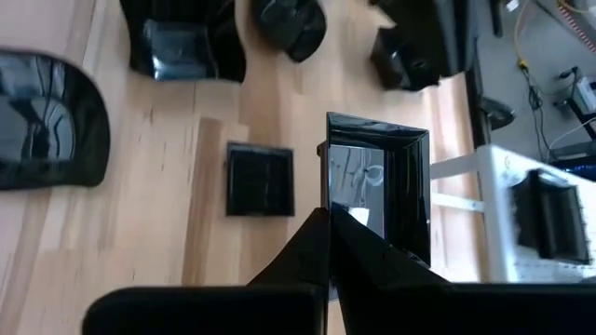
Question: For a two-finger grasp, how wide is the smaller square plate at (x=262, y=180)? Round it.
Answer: 6 centimetres

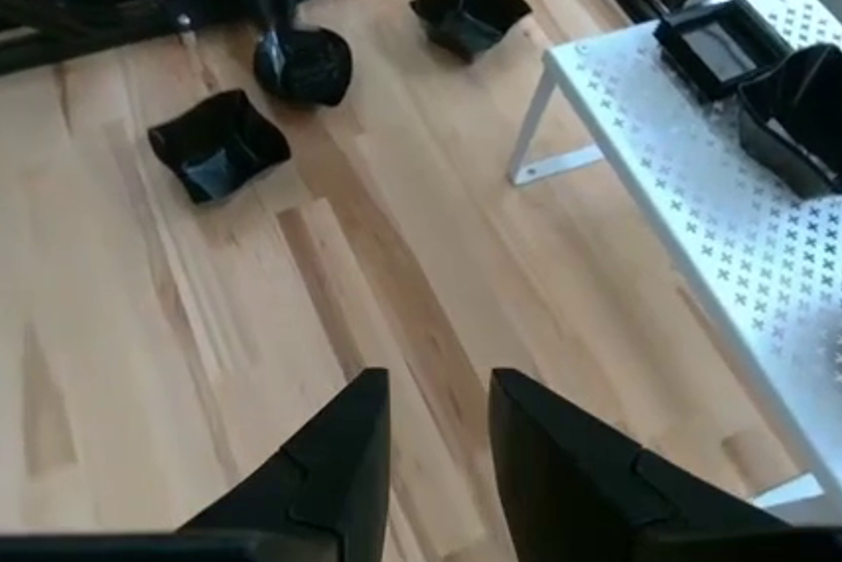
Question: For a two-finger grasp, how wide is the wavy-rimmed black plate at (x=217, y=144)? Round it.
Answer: 8 centimetres

